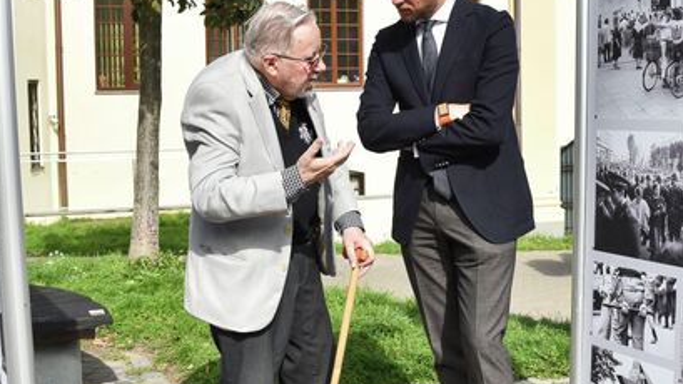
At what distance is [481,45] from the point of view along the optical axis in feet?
13.0

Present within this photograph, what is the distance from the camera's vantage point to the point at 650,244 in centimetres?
353

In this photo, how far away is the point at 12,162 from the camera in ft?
7.65

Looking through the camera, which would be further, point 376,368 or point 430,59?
point 376,368

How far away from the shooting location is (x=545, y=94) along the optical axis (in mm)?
22653

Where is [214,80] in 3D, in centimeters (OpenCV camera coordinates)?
(-44, -38, 361)

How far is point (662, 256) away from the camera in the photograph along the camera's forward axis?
347cm

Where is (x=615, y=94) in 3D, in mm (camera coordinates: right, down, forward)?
(957, -341, 3698)

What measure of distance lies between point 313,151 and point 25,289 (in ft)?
4.31

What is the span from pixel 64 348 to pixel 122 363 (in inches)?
38.1

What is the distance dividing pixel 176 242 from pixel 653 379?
1091 centimetres

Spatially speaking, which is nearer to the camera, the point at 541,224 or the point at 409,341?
the point at 409,341

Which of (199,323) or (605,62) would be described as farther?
(199,323)

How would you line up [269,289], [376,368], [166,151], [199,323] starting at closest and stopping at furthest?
[269,289] → [376,368] → [199,323] → [166,151]

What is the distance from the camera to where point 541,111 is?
74.2 feet

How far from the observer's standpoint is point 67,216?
55.2 ft

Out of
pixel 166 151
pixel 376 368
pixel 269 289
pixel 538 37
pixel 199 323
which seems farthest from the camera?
pixel 538 37

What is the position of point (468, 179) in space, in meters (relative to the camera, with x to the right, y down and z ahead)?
(0.48, -0.05, 3.98)

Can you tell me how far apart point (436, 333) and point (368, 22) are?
17.2 m

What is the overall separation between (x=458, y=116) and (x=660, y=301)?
981 millimetres

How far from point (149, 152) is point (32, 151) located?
8.42 metres

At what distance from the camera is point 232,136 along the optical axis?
3.59 metres

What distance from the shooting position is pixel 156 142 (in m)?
11.0
